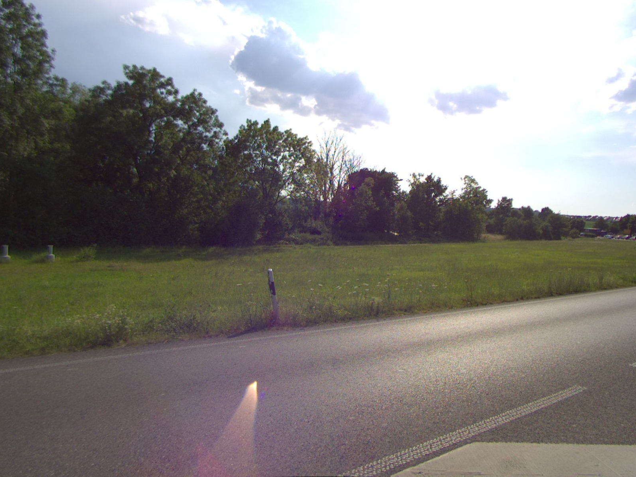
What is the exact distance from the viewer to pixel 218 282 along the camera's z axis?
1452cm

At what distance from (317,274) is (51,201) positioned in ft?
77.0

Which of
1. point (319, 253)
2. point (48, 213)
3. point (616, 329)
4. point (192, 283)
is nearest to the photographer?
point (616, 329)

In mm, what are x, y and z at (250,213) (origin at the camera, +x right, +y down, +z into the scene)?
(-7027, -2487, 40865)

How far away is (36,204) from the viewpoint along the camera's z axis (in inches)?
1129

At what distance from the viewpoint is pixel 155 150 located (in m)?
34.1

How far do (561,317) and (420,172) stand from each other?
7199cm

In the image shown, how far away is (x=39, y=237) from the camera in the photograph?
28783 millimetres

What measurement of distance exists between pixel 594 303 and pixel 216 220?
33.4 m

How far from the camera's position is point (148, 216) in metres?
34.9

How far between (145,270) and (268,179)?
22.8 metres

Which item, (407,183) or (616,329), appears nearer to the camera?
(616,329)

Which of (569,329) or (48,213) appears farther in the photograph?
(48,213)

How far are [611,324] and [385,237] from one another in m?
51.8

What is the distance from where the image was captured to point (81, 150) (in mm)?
31347

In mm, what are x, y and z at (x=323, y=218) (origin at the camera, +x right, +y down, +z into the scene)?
(971, -3177, 65909)

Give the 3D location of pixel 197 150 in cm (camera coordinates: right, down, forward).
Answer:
(-1421, -994, 4655)

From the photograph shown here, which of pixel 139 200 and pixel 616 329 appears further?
pixel 139 200

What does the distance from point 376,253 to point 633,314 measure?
2581 centimetres

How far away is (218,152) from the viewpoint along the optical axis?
133ft

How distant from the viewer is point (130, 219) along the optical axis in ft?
111

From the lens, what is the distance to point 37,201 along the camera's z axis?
95.0 ft

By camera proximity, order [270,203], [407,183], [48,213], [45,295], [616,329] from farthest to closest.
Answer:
[407,183] > [270,203] > [48,213] > [45,295] > [616,329]
